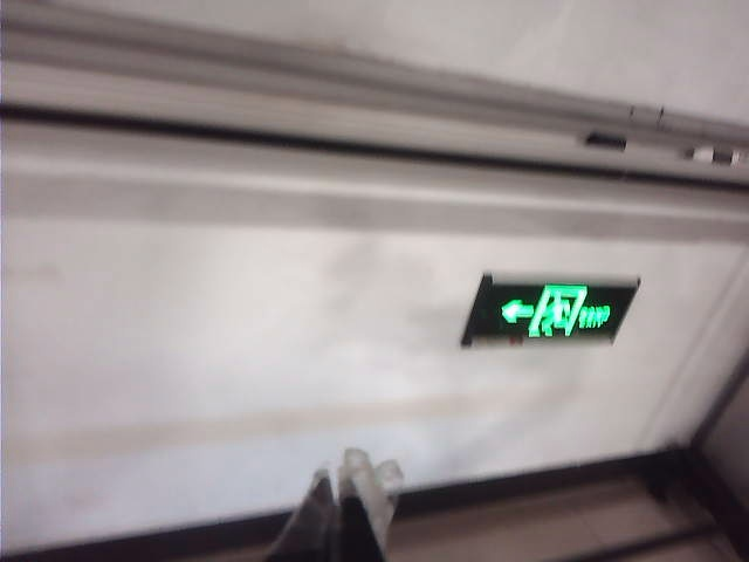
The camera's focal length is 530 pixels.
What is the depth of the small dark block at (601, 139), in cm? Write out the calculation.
Real size ~ 3.5 cm
Endpoints: (585, 137), (625, 144)
Apparent size = sqrt((625 - 585)**2 + (144 - 137)**2) = 41 px
Depth = focal length * real size / apparent size = 530 * 3.5 / 41 = 45.2 cm
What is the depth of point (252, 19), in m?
0.382
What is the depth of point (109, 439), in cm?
86.8
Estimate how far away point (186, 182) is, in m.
0.698
